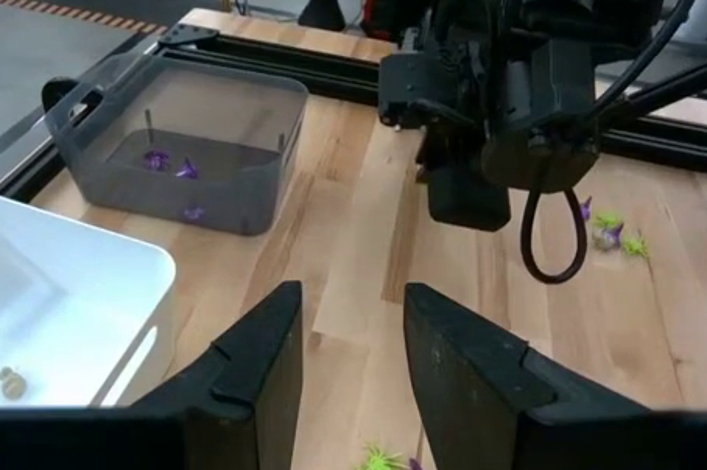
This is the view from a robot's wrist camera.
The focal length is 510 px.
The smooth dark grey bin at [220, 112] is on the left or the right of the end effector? Left.
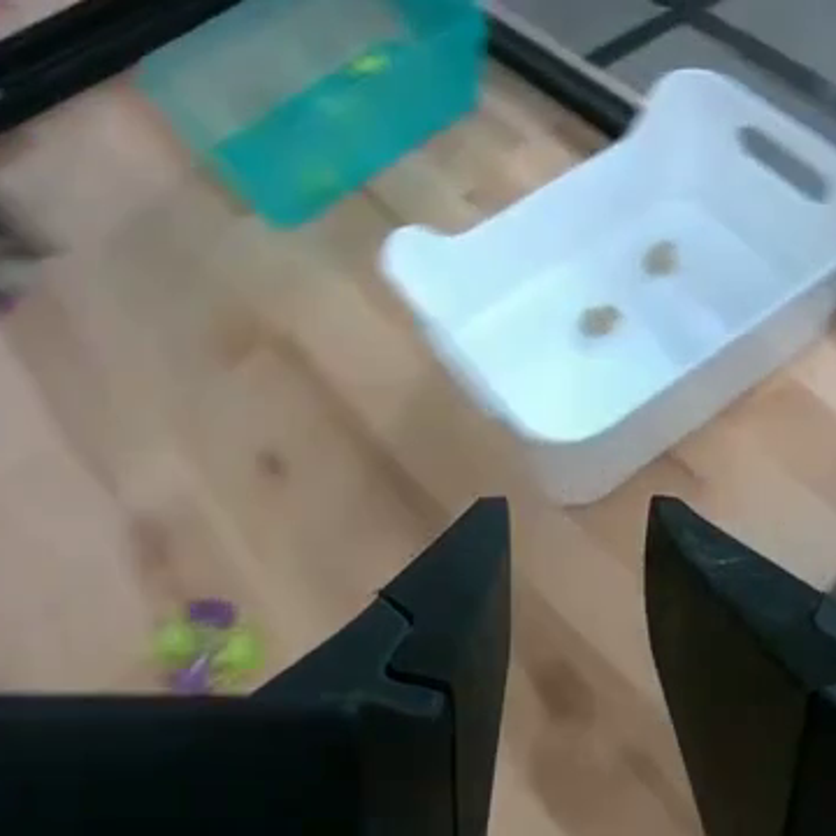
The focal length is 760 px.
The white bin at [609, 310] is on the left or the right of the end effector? Right.
